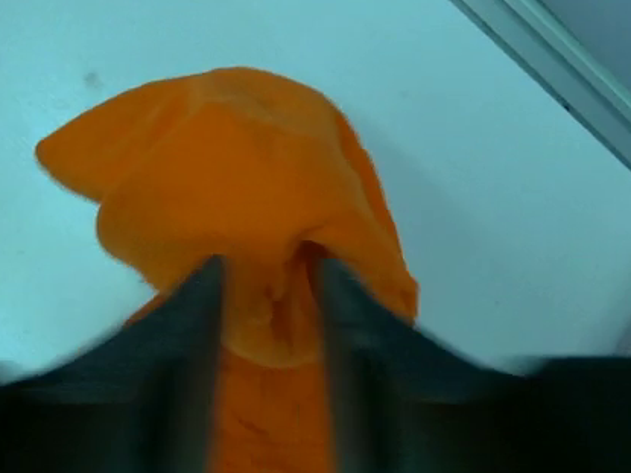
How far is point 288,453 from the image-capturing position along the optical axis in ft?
1.383

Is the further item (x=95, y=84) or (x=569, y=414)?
(x=95, y=84)

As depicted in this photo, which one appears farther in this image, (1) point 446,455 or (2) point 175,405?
(2) point 175,405

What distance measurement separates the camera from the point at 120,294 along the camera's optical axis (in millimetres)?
419

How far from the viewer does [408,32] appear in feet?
1.578

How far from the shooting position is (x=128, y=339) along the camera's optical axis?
0.090 m

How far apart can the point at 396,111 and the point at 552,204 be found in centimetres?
14.8

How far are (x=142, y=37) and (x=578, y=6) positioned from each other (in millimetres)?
343

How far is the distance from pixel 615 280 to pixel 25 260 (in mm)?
454

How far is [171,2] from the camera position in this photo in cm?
44.1

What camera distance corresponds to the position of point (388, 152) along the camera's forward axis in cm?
46.9

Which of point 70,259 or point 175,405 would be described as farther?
point 70,259

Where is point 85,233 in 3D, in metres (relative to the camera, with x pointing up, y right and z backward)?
(0.002, -0.164, -0.416)

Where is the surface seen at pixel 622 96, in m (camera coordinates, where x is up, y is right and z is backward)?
(0.117, 0.255, -0.507)

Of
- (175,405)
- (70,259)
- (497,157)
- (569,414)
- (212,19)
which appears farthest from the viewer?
(497,157)

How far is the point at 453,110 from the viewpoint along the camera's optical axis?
48.5 cm

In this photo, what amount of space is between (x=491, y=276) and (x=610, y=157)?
149 mm

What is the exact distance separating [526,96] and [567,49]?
0.051m

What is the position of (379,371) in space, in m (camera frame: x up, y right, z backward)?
(-0.017, 0.008, -0.078)

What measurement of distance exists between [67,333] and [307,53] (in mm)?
273

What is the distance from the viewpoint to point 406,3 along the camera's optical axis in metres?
0.483

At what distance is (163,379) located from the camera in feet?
0.242

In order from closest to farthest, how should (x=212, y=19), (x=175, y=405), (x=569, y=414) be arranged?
1. (x=569, y=414)
2. (x=175, y=405)
3. (x=212, y=19)
